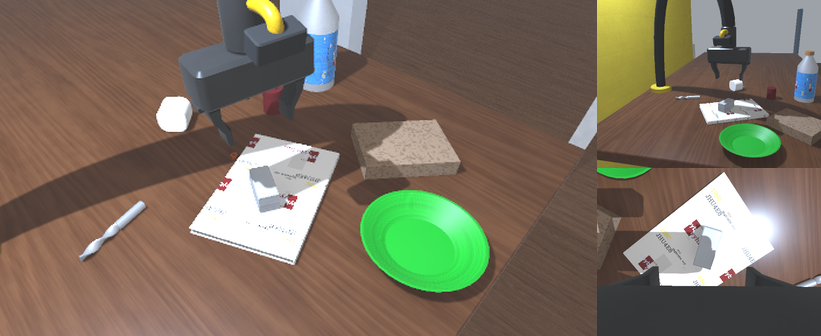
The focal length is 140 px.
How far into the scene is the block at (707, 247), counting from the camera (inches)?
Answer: 7.4 inches
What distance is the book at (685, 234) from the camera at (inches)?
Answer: 8.4 inches
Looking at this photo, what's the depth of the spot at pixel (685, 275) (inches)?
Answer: 8.9 inches
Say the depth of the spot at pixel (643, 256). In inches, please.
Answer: 8.6 inches
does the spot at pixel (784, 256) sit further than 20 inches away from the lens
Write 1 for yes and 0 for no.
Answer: 0
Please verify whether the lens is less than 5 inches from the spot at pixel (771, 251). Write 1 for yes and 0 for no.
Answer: 0
